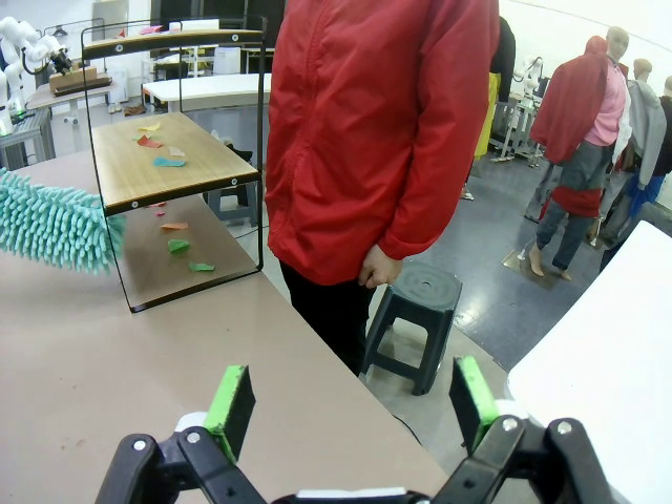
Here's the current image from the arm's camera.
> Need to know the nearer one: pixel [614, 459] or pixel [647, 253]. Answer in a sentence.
Between pixel [614, 459] and pixel [647, 253], the one that comes first in depth is pixel [614, 459].
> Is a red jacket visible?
Yes.
